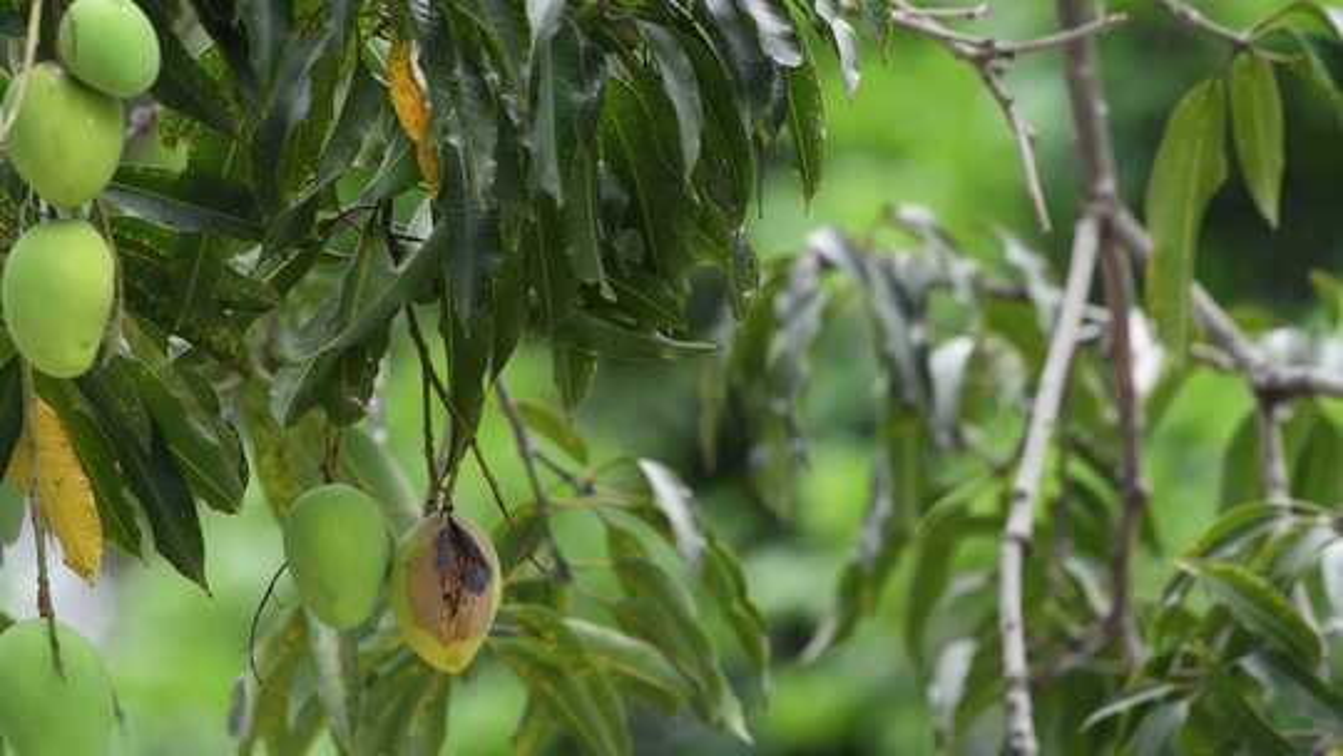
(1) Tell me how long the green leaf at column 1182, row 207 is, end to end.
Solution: 0.2 meters
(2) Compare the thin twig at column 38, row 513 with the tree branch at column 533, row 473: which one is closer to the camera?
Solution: the thin twig
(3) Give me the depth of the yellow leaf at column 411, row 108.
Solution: 2.3 meters
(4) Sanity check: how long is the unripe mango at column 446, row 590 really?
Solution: 0.1 meters
